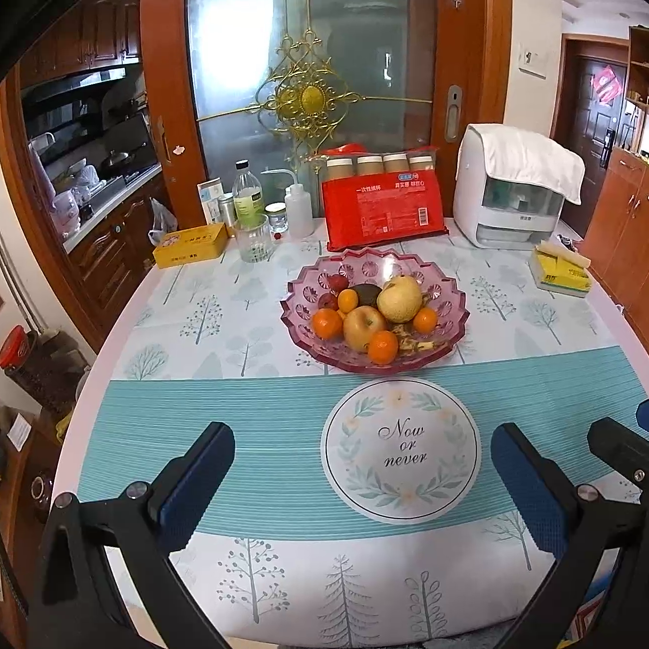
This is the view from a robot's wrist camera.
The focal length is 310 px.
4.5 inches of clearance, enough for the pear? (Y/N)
Y
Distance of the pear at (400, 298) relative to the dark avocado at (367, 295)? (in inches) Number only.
2.7
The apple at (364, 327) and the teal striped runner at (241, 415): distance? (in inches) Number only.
8.3
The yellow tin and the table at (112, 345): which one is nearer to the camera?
table
